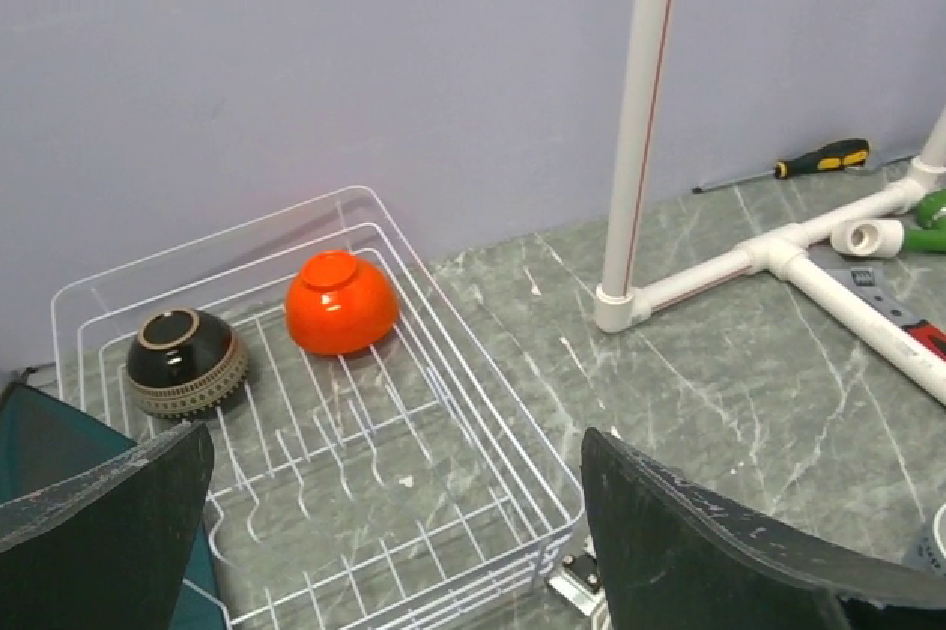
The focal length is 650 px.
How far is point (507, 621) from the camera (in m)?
0.45
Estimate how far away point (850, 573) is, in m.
0.07
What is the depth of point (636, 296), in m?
0.60
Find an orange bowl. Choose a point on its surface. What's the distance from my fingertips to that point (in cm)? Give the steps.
Where the fingertips would meet: pixel (394, 441), depth ≈ 14.9 cm
Orange bowl: pixel (340, 299), depth ≈ 58.6 cm
Forward = object depth - fingertip depth = 58.6 - 14.9 = 43.7 cm
Right of the fingertips ≈ -6.6 cm
Down from the fingertips ≈ -7.6 cm
Distance = sqrt(forward^2 + right^2 + down^2) = sqrt(43.7^2 + (-6.6)^2 + (-7.6)^2) = 44.8 cm
